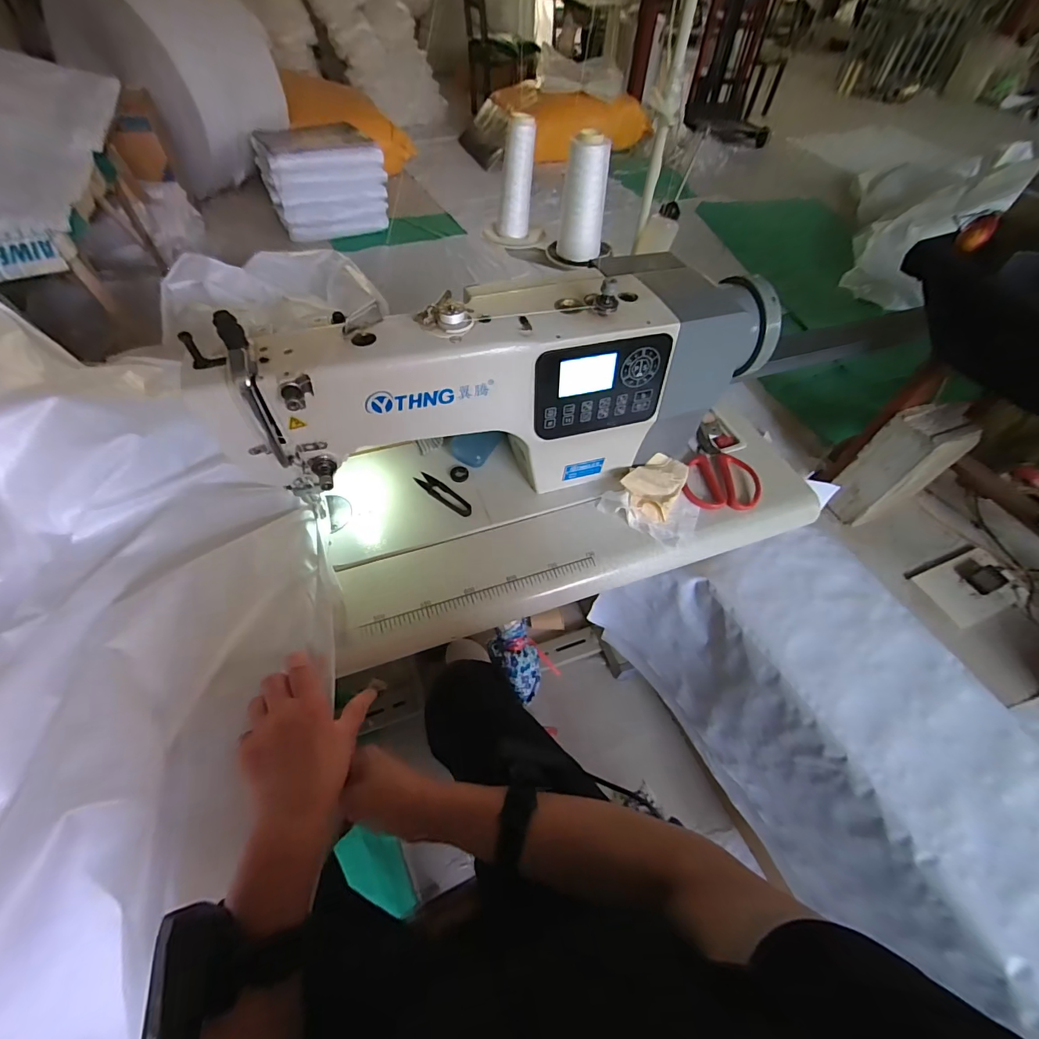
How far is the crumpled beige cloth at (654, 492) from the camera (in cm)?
59.7
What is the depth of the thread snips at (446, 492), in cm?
59.0
